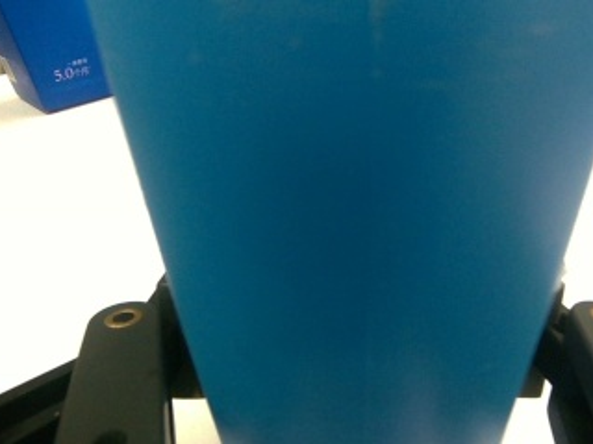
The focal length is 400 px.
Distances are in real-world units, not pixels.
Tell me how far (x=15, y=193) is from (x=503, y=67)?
354 mm

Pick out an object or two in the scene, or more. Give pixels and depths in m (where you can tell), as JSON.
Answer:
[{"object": "bottle", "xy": [367, 213], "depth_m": 0.047}, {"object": "box", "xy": [52, 56]}]

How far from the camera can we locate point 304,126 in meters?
0.043

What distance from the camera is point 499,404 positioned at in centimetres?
7.0

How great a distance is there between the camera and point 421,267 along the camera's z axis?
5.1 cm

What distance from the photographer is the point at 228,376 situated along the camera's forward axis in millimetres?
68

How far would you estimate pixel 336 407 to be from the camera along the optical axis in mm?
66

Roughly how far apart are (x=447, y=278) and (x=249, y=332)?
0.029m

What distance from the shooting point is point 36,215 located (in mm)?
279

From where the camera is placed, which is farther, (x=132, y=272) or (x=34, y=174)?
(x=34, y=174)

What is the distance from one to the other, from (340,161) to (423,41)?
1.4 cm

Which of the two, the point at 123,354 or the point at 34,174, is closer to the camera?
the point at 123,354

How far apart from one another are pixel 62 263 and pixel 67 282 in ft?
0.065

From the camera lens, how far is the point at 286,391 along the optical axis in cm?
6.6

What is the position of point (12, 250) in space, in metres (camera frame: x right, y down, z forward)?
(-0.174, 0.018, 0.249)

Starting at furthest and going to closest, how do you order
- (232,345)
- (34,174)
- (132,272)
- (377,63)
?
(34,174), (132,272), (232,345), (377,63)

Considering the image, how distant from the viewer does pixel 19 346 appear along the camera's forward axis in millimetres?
188

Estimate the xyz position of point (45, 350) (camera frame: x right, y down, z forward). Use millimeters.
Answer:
(-114, 59, 185)
